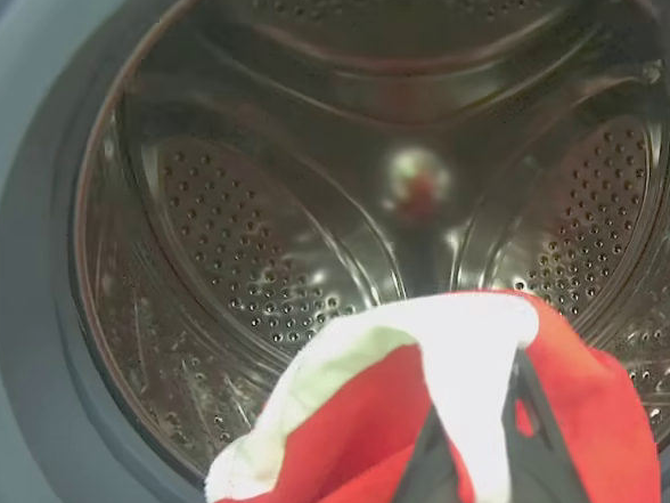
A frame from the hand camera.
(1) what depth is the steel drum at (395,104) at
[cm] Round it.
Solution: Somewhere near 51 cm.
(2) So is the point at (531,83) further from the camera than 81 cm, would you say? Reply YES or NO.
Solution: NO.
(3) Along the viewing direction, how far away is the point at (199,146)? [cm] Round it.
Solution: Around 55 cm.
(4) What's the camera depth reading for the point at (13,228)? [cm] Round it.
Solution: Its depth is about 19 cm.
